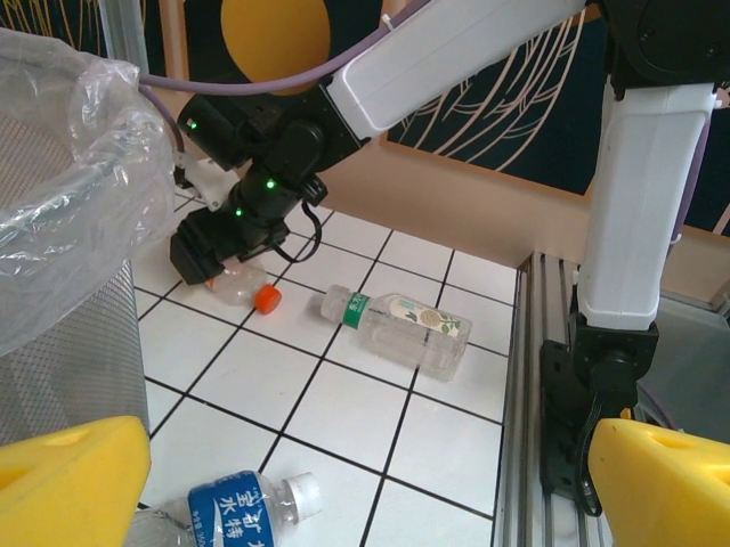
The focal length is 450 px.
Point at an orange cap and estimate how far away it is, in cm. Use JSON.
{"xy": [267, 299], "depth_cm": 51.5}
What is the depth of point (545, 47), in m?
0.575
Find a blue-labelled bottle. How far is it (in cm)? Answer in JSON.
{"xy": [234, 513], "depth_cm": 29.3}
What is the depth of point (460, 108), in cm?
65.0
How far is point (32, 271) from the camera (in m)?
0.162
